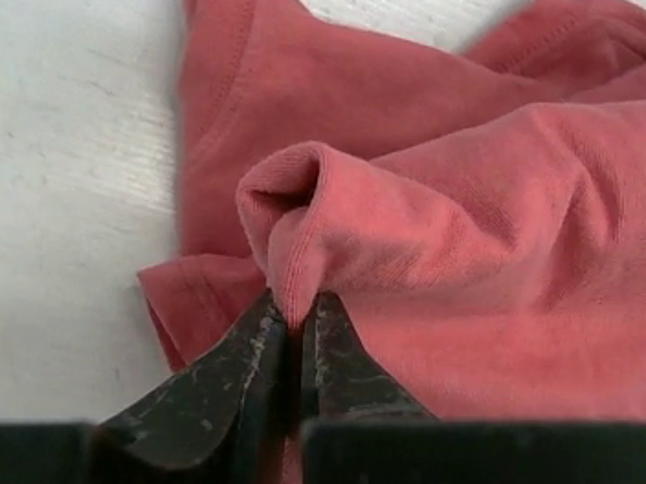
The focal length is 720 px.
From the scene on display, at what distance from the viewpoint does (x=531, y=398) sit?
0.594 feet

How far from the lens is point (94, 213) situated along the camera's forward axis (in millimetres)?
245

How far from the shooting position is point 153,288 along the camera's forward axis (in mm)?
234

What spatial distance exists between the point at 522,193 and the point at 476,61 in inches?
5.08

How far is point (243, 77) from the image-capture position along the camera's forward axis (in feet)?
0.786

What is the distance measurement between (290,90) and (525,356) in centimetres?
12.1

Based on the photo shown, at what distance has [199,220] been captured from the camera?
24.6 cm

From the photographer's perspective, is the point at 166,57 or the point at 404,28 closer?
the point at 166,57

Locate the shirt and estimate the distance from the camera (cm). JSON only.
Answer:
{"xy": [579, 241], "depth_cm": 17.3}

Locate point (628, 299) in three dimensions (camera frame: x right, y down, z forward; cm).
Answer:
(7.9, 1.5, 18.6)

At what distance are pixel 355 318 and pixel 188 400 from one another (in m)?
0.075

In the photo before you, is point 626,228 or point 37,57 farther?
point 37,57

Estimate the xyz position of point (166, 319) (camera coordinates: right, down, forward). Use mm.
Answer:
(-51, 25, 233)

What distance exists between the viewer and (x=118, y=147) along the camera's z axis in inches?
9.71

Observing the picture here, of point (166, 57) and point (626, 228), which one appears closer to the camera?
point (626, 228)

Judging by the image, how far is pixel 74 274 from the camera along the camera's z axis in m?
0.243

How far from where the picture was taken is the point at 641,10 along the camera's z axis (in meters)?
0.296

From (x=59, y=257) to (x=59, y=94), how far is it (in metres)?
0.055
